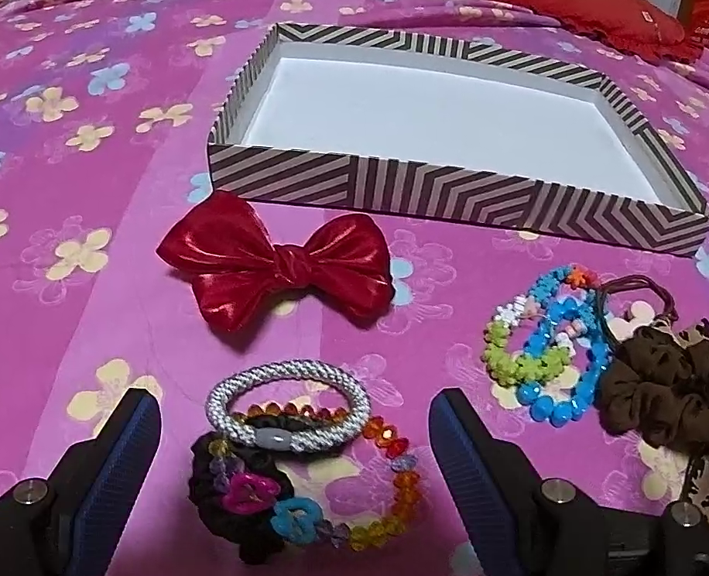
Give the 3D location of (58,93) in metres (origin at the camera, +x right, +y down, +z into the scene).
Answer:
(-0.250, -0.168, 0.325)

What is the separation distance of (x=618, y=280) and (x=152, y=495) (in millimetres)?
254

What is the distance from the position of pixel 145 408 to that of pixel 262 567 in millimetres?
80

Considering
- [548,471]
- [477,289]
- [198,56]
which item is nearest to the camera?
[548,471]

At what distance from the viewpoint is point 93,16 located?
1.734 feet

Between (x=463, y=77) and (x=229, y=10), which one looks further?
(x=229, y=10)

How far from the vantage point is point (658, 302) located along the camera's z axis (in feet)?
0.800

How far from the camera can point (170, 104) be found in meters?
0.339

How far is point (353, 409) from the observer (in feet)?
0.550

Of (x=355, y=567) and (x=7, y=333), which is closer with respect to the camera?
(x=355, y=567)

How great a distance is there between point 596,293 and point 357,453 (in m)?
0.143

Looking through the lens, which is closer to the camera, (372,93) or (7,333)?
(7,333)

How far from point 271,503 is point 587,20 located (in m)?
0.816

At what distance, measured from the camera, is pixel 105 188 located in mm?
264

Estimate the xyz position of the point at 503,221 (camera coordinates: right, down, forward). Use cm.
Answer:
(8.6, -3.8, 26.3)

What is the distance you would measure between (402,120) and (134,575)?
329 millimetres

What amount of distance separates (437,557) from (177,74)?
410 millimetres

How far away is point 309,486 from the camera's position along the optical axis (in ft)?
0.534

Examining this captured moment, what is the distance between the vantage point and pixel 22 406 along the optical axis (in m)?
0.164

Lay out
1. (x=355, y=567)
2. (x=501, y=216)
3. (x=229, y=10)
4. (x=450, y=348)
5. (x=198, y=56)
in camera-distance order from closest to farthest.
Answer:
(x=355, y=567) < (x=450, y=348) < (x=501, y=216) < (x=198, y=56) < (x=229, y=10)

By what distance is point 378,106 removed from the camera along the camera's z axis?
0.353 metres

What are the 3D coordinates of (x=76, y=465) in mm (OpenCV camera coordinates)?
(-53, 35, 76)

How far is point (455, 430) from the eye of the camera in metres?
0.103
